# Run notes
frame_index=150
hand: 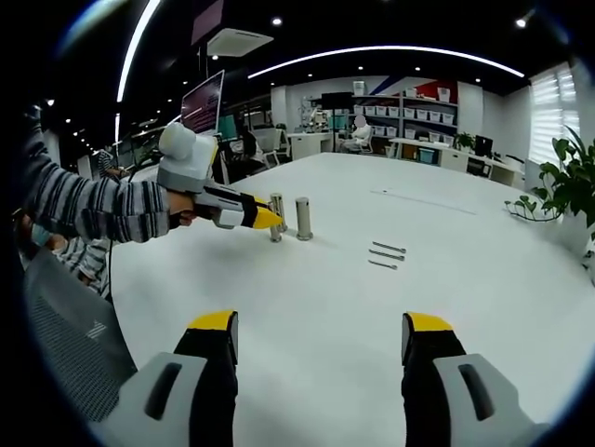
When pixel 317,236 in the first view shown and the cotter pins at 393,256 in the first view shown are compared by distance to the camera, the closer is the cotter pins at 393,256 in the first view shown.
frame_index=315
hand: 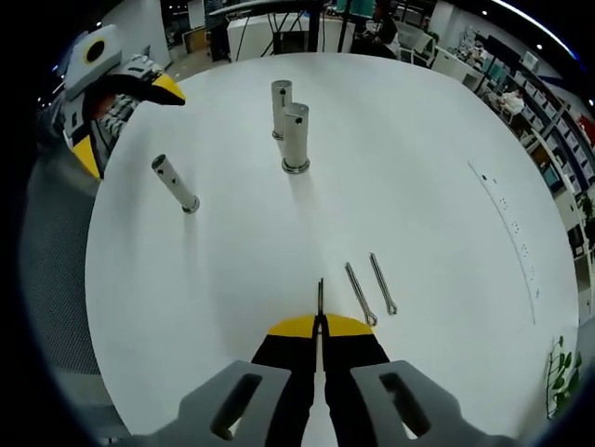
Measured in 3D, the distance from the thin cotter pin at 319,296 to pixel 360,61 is 0.53 meters.
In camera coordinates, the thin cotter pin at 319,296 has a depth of 0.14 meters.
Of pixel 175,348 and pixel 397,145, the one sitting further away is pixel 397,145.
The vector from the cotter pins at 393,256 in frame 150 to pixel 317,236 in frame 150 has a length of 0.12 meters.
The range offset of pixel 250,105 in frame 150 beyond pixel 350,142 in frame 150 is 1.46 meters.
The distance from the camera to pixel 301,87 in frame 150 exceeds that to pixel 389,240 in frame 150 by 4.81 meters.
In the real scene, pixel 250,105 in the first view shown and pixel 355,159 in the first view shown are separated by 6.00 meters, point to point.
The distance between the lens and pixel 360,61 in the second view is 0.36 meters.
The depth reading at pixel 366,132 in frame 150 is 3.79 meters.
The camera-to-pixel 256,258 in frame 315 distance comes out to 0.15 meters.
